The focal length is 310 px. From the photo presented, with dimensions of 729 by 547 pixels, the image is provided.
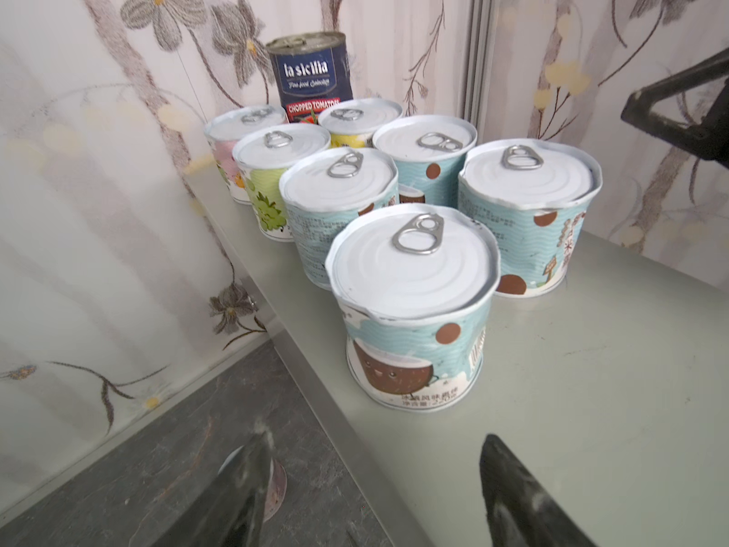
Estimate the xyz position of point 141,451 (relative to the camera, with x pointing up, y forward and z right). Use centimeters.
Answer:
(-26.8, 50.7, -36.0)

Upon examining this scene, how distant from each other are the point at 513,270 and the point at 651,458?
9.4 centimetres

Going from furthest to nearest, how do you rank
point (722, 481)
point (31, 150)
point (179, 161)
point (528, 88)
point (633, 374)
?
point (528, 88), point (179, 161), point (31, 150), point (633, 374), point (722, 481)

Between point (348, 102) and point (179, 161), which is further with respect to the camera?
point (179, 161)

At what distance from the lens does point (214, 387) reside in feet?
1.872

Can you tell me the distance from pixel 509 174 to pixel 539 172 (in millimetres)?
16

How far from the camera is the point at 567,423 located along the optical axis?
0.133m

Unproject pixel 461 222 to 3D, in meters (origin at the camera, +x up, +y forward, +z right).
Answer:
(0.023, 0.145, 0.047)

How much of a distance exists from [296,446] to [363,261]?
446 millimetres

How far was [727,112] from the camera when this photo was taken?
0.179 m

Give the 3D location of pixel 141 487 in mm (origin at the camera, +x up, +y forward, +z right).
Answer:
(-299, 470, -332)

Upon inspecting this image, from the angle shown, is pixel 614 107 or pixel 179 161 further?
pixel 614 107

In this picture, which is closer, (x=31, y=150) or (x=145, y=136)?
(x=31, y=150)

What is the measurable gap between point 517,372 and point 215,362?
0.617 meters

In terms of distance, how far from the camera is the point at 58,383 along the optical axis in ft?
1.528

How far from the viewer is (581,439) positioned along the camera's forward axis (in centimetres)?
12.8

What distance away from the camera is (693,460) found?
0.118 metres

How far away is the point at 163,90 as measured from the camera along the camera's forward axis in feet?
1.307

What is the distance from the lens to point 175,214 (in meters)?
0.471

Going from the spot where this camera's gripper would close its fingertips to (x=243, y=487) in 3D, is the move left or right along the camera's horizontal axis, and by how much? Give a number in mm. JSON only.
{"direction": "left", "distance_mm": 33}

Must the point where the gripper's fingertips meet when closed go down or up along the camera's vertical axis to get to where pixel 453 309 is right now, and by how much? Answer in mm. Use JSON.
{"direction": "up", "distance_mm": 38}

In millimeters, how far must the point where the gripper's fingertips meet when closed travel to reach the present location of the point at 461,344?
49

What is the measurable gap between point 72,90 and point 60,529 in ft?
1.791

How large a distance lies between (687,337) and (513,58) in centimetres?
70.2

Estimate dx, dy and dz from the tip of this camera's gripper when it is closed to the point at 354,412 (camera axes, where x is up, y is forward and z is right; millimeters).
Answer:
(-13, 54, -7)

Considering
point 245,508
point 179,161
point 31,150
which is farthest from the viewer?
point 179,161

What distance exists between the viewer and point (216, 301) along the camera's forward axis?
57.5 centimetres
